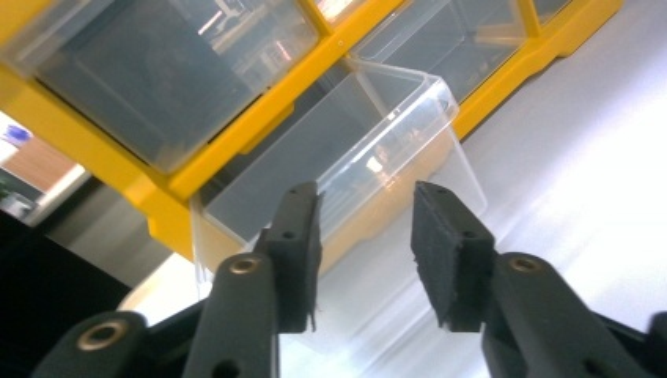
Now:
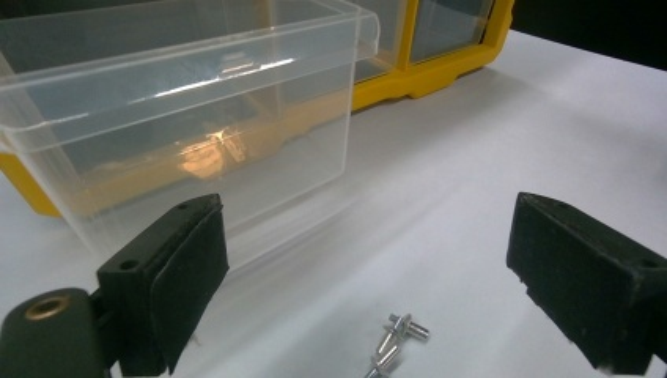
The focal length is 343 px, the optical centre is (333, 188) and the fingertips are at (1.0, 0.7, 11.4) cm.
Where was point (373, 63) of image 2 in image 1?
[499, 44]
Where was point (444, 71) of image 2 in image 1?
[588, 12]
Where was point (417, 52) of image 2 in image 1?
[545, 6]
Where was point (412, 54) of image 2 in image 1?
[540, 12]
